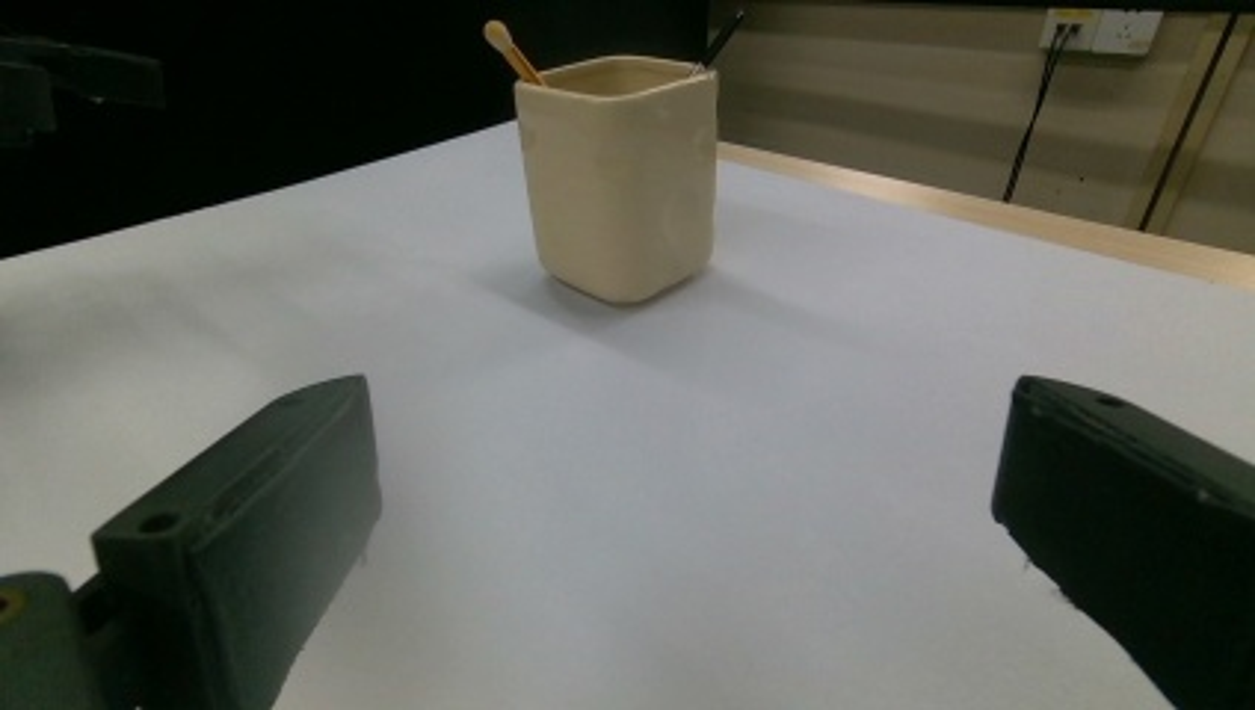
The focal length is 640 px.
(1) Depth estimate for the tan-tipped stick at [498, 36], please.
a) 66 mm
b) 142 mm
c) 31 mm
d) 306 mm
Solution: d
(2) Could you tell me whether the cream square cup at [617, 125] would fit into a gap 52 mm wide?
a) Yes
b) No
Solution: b
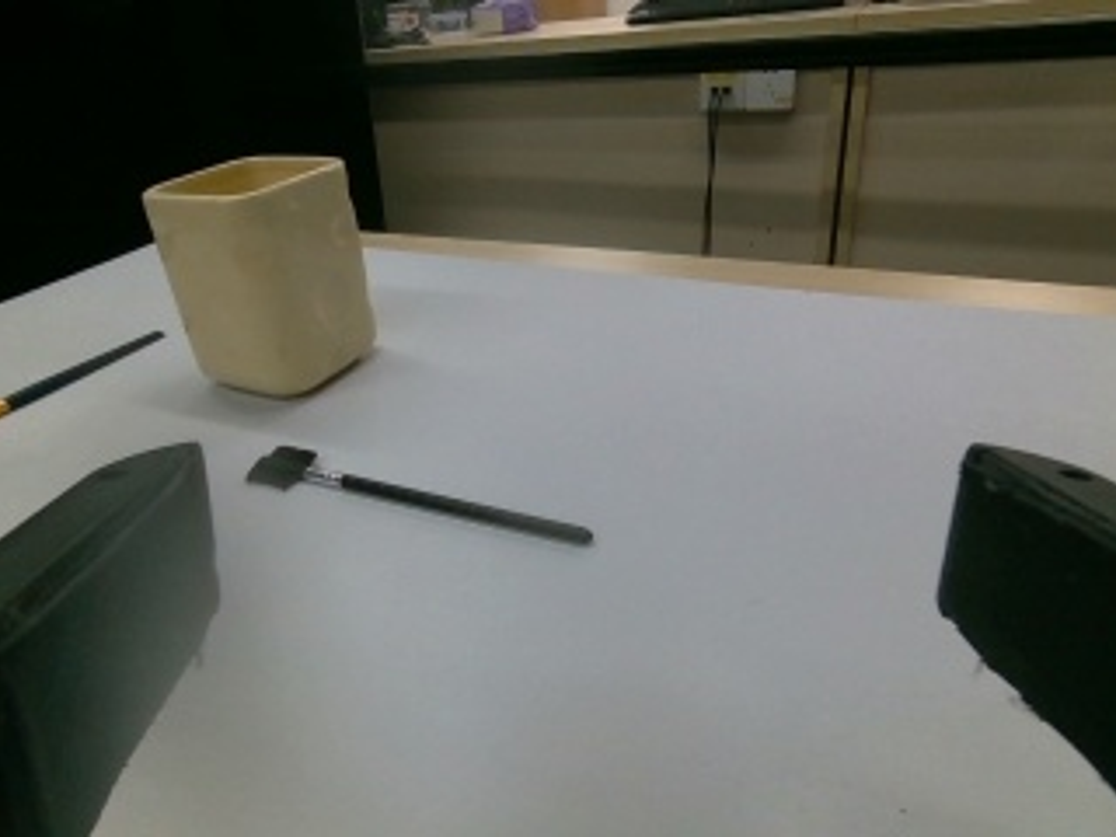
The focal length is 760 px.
(3) Depth estimate for the beige square cup at [256, 231], please.
a) 354 mm
b) 236 mm
Solution: a
(4) Could you tell me whether the beige square cup at [256, 231] would fit into a gap 60 mm wide?
a) No
b) Yes
Solution: a
